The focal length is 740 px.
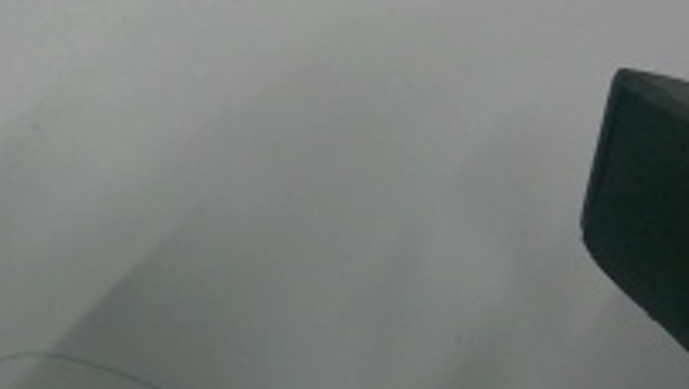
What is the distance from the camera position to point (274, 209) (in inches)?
5.01

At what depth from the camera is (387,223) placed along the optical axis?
128 mm

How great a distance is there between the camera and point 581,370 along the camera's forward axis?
0.121 m

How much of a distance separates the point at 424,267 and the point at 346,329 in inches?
0.66

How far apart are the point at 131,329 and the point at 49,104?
0.046 m

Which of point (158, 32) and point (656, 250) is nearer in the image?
point (656, 250)

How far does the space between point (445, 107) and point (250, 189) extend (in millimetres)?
39

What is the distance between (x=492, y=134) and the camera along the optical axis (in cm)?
13.8

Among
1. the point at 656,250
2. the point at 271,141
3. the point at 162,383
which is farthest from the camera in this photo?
the point at 271,141

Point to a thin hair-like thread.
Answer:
(151, 387)

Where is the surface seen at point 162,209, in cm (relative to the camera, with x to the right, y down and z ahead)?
(-3.2, 0.3, 12.5)

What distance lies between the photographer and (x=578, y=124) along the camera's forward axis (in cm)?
14.1

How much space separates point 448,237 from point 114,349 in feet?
0.189

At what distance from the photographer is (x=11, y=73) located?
13.3 cm

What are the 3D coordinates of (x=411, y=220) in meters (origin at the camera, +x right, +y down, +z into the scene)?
(0.011, 0.004, 0.129)

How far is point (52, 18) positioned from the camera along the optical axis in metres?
0.140

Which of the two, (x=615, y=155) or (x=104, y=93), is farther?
(x=104, y=93)

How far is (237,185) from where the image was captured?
0.128 meters
